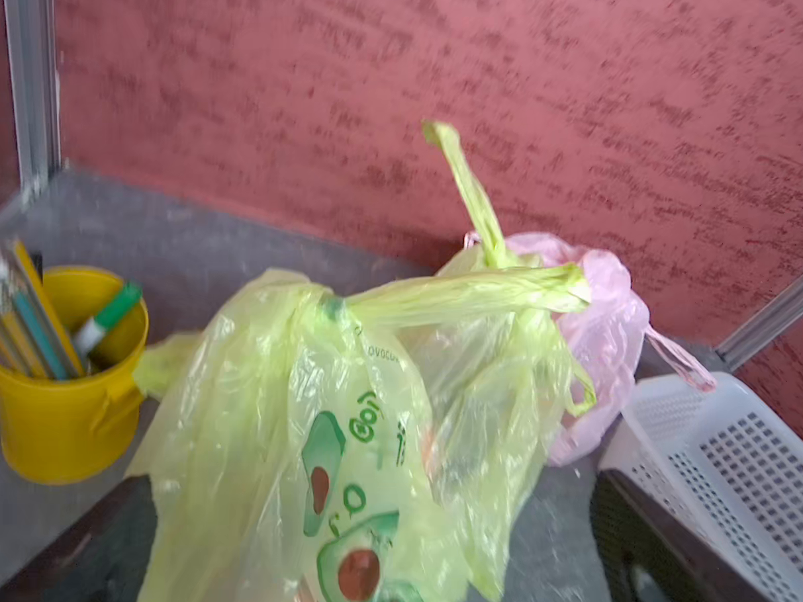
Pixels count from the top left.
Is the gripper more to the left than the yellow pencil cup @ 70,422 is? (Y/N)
N

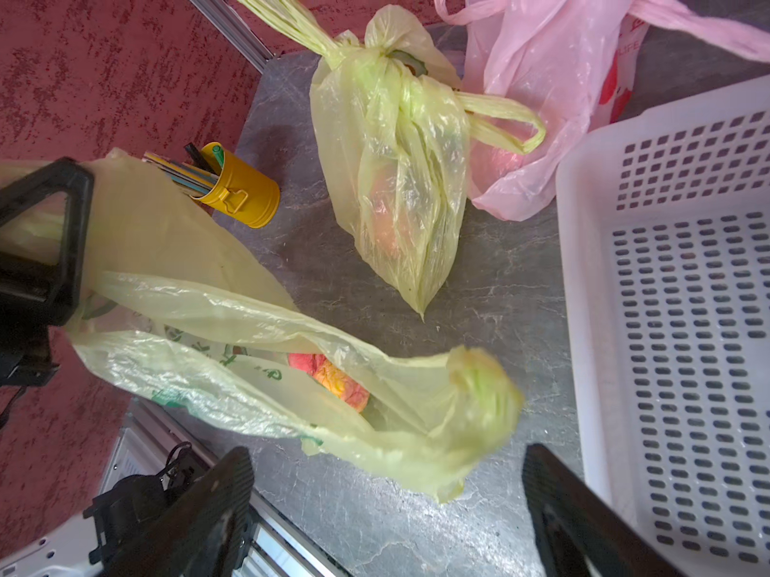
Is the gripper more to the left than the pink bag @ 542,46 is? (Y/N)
Y

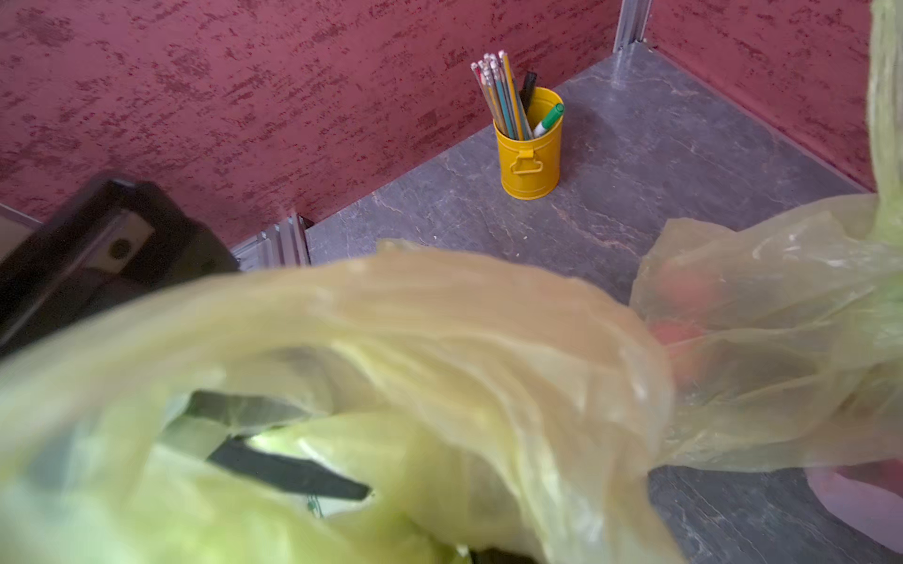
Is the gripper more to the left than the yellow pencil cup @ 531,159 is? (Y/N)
Y

